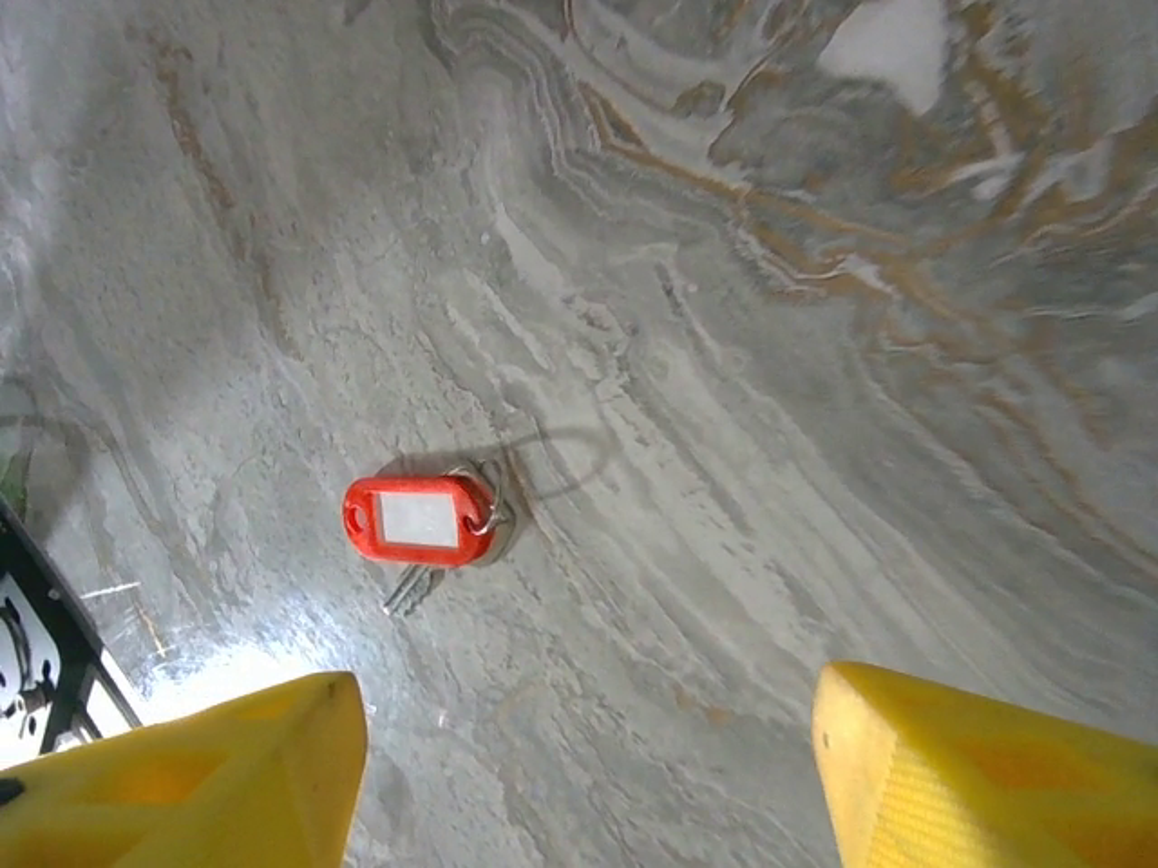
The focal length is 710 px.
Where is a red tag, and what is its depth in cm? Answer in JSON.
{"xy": [417, 519], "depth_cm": 17.8}
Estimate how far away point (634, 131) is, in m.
0.141
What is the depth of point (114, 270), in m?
0.250
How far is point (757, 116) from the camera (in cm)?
12.8
